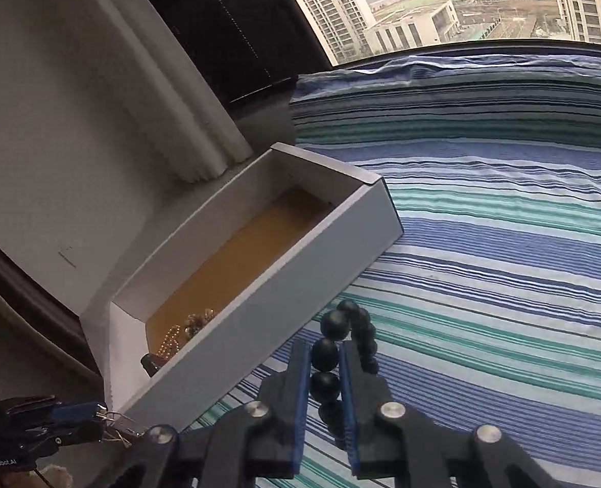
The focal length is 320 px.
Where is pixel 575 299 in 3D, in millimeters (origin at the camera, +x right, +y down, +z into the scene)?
(285, 53, 229)

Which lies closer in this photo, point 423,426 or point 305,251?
point 423,426

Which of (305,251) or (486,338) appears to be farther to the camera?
(305,251)

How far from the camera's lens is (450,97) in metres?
0.469

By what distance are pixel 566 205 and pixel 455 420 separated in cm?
30.7

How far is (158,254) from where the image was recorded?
56.6 centimetres

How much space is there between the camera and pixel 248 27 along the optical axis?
73.3cm

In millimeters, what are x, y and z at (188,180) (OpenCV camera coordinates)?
(-401, -229, 1054)

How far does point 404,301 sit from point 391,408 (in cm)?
29.0

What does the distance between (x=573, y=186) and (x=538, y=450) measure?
13.66 inches

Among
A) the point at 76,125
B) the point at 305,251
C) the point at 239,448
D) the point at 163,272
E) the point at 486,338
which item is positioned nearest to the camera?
the point at 239,448

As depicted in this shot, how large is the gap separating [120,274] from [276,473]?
1017mm

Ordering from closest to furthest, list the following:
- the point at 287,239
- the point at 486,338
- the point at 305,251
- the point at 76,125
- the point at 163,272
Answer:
1. the point at 486,338
2. the point at 305,251
3. the point at 287,239
4. the point at 163,272
5. the point at 76,125

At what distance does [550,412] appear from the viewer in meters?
0.181

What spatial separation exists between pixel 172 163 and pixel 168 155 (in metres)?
0.033

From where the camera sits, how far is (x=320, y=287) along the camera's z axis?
385mm

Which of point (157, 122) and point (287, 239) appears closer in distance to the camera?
point (287, 239)

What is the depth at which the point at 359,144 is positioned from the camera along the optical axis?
64.1 cm

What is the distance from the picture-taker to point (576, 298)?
0.748 ft

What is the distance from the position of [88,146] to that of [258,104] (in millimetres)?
608

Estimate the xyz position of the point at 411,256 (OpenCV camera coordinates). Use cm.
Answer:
(14.1, 1.5, 38.3)

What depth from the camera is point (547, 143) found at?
37.9 cm

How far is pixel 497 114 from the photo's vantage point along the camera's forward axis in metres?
0.426
